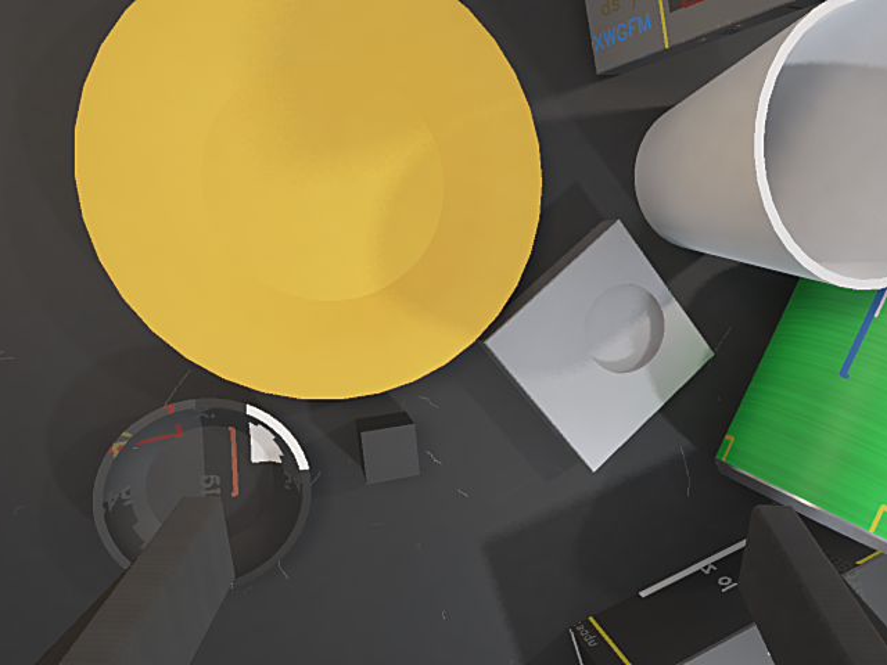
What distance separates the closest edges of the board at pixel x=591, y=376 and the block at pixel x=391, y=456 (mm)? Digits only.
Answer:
39
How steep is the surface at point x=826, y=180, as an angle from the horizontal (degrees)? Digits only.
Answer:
81
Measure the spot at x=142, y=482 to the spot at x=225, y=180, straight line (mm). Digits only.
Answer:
108
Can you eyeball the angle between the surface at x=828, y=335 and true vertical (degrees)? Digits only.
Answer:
18
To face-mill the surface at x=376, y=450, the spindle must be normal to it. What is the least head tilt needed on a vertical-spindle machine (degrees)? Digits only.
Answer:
0
